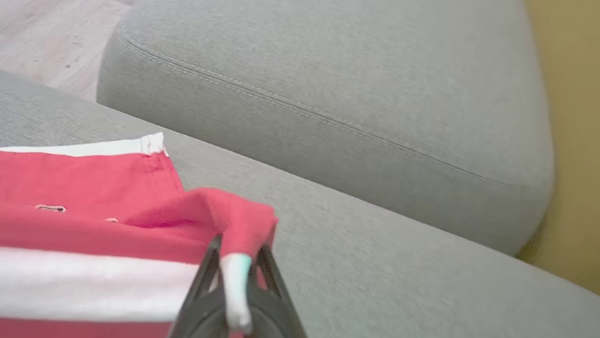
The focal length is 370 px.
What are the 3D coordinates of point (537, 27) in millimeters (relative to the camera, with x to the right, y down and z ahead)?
(400, -237, 724)

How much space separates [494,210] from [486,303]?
183mm

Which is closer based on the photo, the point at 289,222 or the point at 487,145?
the point at 289,222

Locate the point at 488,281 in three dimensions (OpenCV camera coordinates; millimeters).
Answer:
(137, 84, 287)

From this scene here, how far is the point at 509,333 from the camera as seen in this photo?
10.26 inches

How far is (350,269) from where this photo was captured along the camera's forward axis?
253 millimetres

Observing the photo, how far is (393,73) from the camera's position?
44.6 centimetres

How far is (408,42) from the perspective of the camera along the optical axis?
19.21 inches

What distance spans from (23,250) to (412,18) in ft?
1.721

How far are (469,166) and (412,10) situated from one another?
24.6 cm

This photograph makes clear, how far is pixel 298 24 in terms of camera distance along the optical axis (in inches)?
18.07

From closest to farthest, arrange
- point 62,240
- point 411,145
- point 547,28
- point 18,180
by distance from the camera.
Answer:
point 62,240
point 18,180
point 411,145
point 547,28

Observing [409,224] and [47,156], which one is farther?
[409,224]

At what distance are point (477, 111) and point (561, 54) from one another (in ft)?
0.864

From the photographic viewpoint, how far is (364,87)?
0.427 meters

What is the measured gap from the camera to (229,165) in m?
0.294

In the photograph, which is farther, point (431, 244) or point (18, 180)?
point (431, 244)

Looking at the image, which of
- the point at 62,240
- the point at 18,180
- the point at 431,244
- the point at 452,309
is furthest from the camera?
the point at 431,244

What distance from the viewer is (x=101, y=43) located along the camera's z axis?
91.8cm

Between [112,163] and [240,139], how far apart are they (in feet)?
0.619

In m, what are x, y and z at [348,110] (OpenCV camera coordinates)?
(0.049, -0.061, 0.415)

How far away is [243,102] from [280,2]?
151mm

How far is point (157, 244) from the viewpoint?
0.435ft
